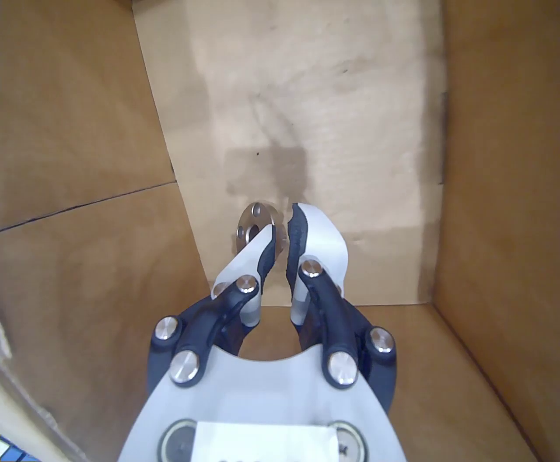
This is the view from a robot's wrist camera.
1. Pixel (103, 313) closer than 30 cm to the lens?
Yes
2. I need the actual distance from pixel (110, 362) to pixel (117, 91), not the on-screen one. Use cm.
17.0 cm
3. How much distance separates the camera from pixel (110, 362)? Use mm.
111 mm
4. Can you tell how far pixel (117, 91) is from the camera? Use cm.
13.5 cm
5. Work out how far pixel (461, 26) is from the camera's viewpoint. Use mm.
104 mm
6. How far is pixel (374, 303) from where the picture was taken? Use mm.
199 mm
